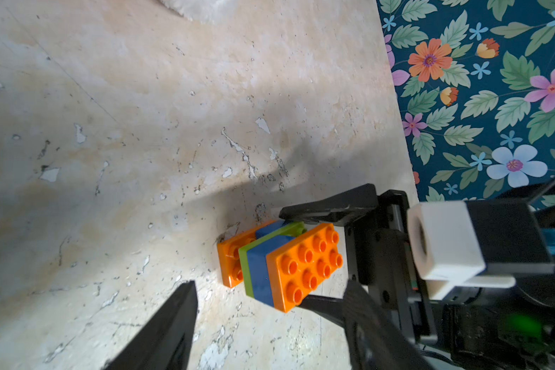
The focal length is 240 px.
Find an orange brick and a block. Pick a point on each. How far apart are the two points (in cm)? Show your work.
Orange brick: at (227, 248), depth ≈ 18.1 cm
Block: at (302, 263), depth ≈ 14.7 cm
Offset in the image plane ≈ 5.4 cm
Depth offset = 18.1 - 14.7 = 3.4 cm
Distance = sqrt(offset in the image plane^2 + depth offset^2) = sqrt(5.4^2 + 3.4^2) = 6.4 cm
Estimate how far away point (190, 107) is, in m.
0.187
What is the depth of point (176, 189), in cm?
17.1
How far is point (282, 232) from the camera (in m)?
0.177
